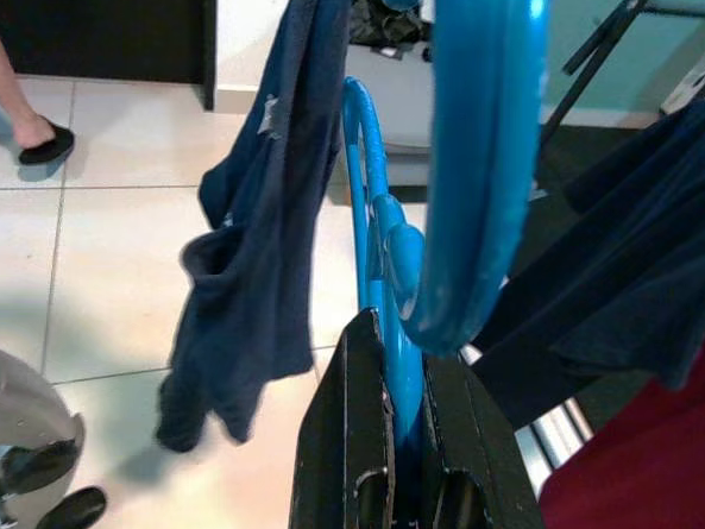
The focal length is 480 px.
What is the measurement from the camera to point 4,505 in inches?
22.32

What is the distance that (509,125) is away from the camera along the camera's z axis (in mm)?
46

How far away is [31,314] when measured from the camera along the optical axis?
0.935 meters

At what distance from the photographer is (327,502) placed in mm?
64

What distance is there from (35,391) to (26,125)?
826 mm

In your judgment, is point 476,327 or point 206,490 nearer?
point 476,327

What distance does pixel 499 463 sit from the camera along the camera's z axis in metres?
0.068

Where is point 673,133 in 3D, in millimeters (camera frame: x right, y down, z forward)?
(388, -158, 598)

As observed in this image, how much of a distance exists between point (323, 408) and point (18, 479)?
62.1cm

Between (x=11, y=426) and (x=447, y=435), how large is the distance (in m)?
0.536

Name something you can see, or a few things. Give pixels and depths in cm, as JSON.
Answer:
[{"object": "dark slipper", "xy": [46, 148], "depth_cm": 111.3}]

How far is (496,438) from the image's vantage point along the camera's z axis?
71mm

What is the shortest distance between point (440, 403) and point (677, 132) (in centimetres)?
66.1

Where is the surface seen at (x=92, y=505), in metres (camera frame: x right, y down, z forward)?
(-0.399, 0.369, 0.753)

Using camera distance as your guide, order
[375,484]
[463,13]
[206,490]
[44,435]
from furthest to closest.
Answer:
[206,490]
[44,435]
[375,484]
[463,13]

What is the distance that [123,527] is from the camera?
2.569 ft

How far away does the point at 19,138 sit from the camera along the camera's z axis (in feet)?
3.536

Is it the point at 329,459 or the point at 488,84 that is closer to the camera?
the point at 488,84
